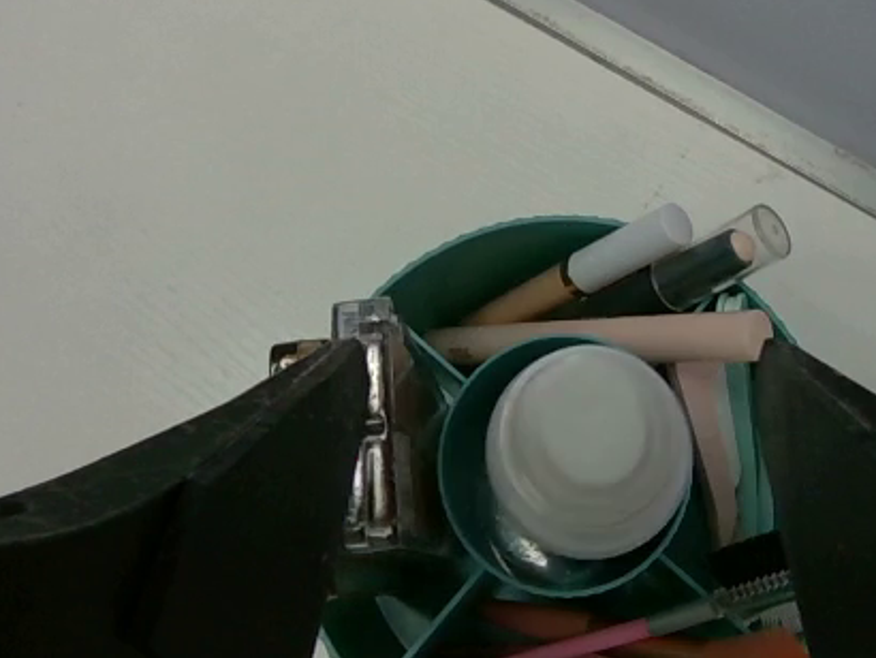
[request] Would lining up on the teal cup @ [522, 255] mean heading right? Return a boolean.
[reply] False
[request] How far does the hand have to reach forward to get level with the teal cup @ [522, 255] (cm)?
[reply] Approx. 8.7 centimetres.
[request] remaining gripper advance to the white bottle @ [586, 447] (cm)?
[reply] Approx. 0.9 centimetres.
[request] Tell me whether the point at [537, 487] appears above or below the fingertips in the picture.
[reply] Below.
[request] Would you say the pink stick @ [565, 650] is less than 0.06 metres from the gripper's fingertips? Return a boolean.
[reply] False
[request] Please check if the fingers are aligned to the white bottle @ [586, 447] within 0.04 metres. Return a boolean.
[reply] False
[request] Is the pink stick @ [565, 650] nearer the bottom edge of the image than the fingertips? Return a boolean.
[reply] True.
